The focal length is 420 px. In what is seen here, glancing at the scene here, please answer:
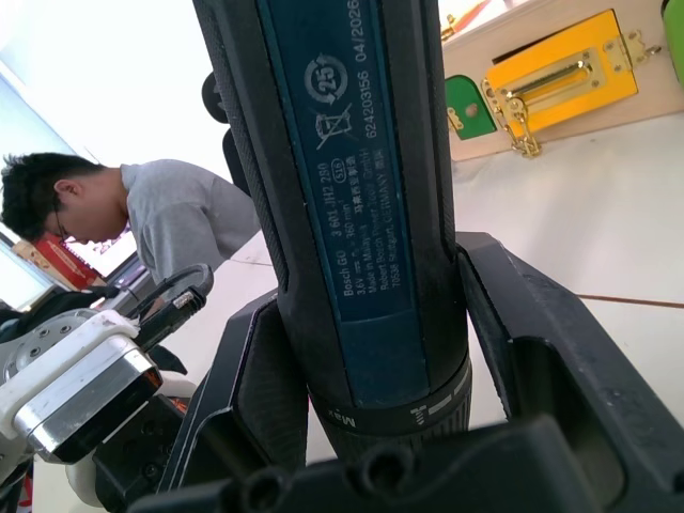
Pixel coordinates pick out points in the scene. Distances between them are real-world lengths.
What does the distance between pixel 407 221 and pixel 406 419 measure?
0.04m

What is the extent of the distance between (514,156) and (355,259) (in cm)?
34.6

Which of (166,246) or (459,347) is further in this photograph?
(166,246)

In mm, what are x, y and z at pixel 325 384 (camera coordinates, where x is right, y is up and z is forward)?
(-3, -24, 78)

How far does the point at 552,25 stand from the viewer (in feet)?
0.93

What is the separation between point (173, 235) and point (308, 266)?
0.85 m

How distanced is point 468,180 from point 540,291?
340 mm

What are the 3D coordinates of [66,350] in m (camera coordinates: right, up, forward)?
(-0.084, -0.030, 0.126)

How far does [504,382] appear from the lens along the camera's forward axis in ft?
0.20

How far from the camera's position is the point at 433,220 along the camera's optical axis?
0.215ft

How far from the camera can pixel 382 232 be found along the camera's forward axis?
63mm

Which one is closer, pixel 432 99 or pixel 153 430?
pixel 432 99

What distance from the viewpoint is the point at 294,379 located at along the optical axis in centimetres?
8.0

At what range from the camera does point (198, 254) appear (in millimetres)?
839

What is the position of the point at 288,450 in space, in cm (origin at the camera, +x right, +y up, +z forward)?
(-0.9, -3.3, 6.9)

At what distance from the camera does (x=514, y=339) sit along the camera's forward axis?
57 mm

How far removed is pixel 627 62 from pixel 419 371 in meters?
0.30

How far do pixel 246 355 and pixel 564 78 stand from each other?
12.53 inches

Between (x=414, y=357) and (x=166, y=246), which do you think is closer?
(x=414, y=357)

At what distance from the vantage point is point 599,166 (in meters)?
0.29

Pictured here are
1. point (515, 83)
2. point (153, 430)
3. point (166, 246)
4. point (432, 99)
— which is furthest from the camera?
point (166, 246)

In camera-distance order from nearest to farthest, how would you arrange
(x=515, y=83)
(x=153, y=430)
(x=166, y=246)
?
(x=153, y=430) < (x=515, y=83) < (x=166, y=246)

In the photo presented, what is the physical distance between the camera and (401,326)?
0.230 feet
